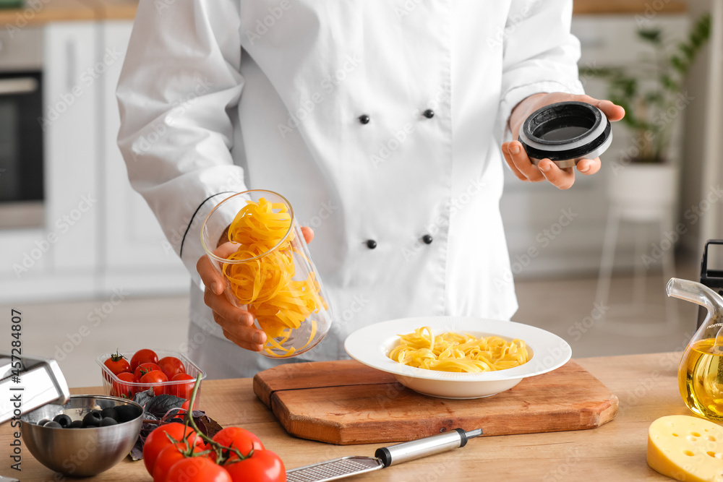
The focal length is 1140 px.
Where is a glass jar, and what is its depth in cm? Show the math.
Position in the image: (267, 270)
Edges: (231, 196), (308, 350)
Size in the image = sqrt((308 - 231)^2 + (350 - 196)^2) = 172 px
True size ≈ 18.8 cm
Depth = focal length * true size / size in the image = 1140 * 18.8 / 172 = 124.6 cm
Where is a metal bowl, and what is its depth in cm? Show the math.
Position in the image: (80, 440)
Edges: (22, 440), (139, 431)
Size in the image = sqrt((139 - 22)^2 + (440 - 431)^2) = 117 px
True size ≈ 11.8 cm
Depth = focal length * true size / size in the image = 1140 * 11.8 / 117 = 115.0 cm
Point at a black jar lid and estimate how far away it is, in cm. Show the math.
Position in the image: (565, 133)
Edges: (518, 138), (612, 128)
Size in the image = sqrt((612 - 518)^2 + (138 - 128)^2) = 95 px
True size ≈ 12.1 cm
Depth = focal length * true size / size in the image = 1140 * 12.1 / 95 = 145.2 cm
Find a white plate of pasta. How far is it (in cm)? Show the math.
Position in the image: (457, 353)
Edges: (344, 347), (570, 355)
Size in the image = sqrt((570 - 344)^2 + (355 - 347)^2) = 226 px
True size ≈ 27.3 cm
Depth = focal length * true size / size in the image = 1140 * 27.3 / 226 = 137.7 cm
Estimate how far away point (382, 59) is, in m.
1.59
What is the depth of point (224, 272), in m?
1.23
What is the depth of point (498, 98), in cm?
168.4
